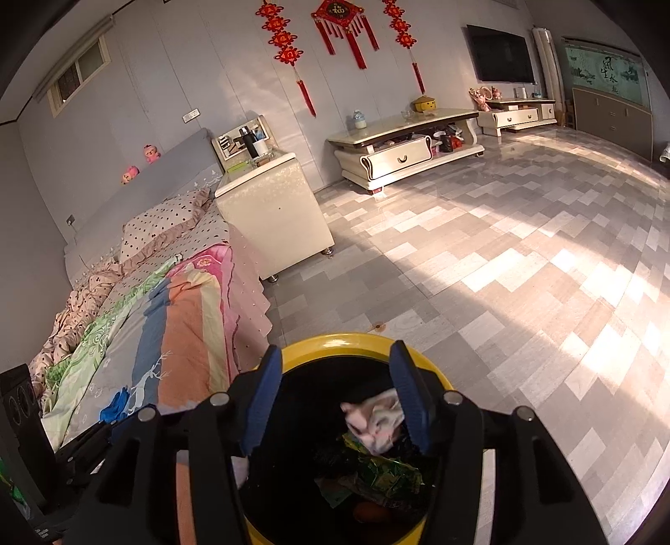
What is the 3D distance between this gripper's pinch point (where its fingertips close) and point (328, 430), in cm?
31.2

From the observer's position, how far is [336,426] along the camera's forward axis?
1.237 feet

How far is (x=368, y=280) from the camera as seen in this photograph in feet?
3.89

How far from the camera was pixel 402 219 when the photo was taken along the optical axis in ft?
4.89

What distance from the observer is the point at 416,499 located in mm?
284

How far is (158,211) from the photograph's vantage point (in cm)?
148.3

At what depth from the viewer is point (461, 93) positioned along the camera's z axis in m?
2.13

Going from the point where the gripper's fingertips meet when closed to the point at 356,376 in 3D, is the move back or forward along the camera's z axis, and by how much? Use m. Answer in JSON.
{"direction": "forward", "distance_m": 0.174}

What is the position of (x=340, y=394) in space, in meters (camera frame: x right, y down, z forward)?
(0.008, 0.149, 0.334)

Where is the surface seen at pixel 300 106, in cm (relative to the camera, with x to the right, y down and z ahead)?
(-30.6, -159.7, 188.1)

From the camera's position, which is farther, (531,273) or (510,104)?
(510,104)

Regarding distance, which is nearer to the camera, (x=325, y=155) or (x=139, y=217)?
(x=139, y=217)

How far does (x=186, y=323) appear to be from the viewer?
48.4cm

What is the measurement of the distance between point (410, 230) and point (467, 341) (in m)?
0.77

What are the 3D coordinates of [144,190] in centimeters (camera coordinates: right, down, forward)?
(-155.5, -77.9, 157.4)

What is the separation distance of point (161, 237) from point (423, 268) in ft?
5.20

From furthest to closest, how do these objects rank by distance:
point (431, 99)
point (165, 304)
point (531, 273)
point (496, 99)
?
point (496, 99)
point (431, 99)
point (531, 273)
point (165, 304)

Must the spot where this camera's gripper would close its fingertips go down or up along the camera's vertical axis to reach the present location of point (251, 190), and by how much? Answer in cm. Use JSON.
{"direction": "up", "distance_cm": 49.7}

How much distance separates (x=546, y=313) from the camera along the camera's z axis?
0.70m

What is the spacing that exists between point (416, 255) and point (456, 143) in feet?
4.93

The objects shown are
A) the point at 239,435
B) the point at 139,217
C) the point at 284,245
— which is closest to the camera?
the point at 239,435

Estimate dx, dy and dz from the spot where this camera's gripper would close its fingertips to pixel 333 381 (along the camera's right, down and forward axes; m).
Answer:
(-0.003, 0.087, 0.188)

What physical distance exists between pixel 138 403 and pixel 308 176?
90.57 inches

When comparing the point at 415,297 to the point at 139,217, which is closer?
the point at 415,297

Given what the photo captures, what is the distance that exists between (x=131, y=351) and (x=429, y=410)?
75.1 centimetres

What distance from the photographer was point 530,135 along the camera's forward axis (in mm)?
2103
